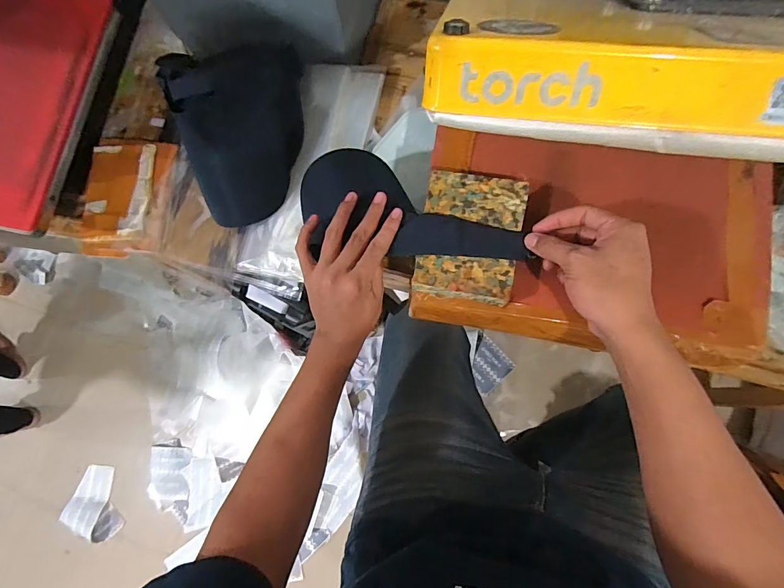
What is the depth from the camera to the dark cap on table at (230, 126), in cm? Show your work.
Edges: (239, 46), (239, 229)
Real span parallel to the image plane ≈ 25.6 cm
Span in the image = 229 - 46 = 183 px
Focal length ≈ 400 px
Distance from the camera = focal length × real span / span in the image = 400 × 25.6 / 183 = 56.0 cm
